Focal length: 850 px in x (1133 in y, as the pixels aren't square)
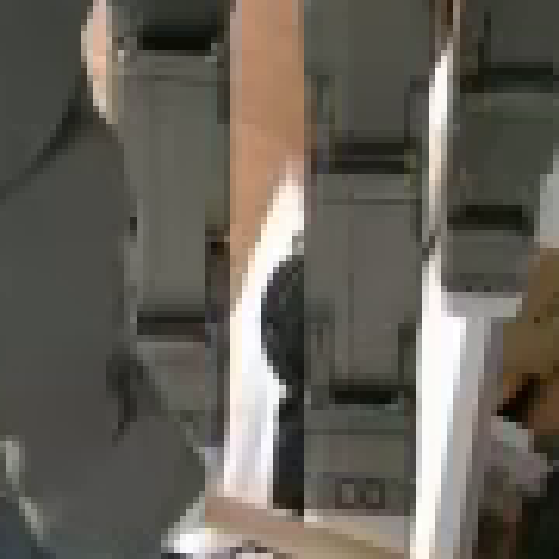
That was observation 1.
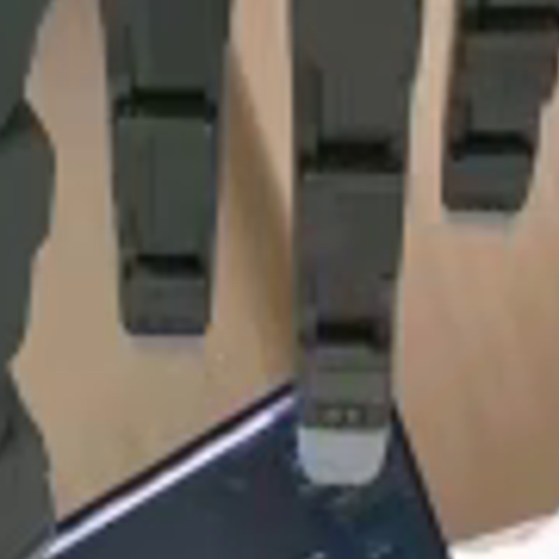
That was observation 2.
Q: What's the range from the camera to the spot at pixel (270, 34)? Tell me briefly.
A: 8.9 ft from the camera.
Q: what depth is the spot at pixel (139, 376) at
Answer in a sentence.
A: It's about 8.9 ft away.
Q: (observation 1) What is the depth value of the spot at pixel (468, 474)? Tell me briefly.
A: Around 1.8 ft.
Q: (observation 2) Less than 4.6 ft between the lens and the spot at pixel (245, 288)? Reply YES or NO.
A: NO
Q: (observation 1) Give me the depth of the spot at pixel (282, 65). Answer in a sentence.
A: The camera is 9.9 ft from the spot at pixel (282, 65).
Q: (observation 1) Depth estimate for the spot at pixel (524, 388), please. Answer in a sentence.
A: The camera is 6.8 ft from the spot at pixel (524, 388).
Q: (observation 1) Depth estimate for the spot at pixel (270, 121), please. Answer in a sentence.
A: It's about 9.7 ft away.
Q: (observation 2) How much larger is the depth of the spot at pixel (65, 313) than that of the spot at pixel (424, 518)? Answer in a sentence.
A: It's 5.5 ft deeper.
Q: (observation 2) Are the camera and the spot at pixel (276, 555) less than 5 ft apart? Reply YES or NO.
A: YES
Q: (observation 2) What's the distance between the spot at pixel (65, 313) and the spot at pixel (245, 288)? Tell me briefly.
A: roughly 1.9 ft
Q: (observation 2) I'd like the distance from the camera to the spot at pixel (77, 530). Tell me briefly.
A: Roughly 3.2 ft.
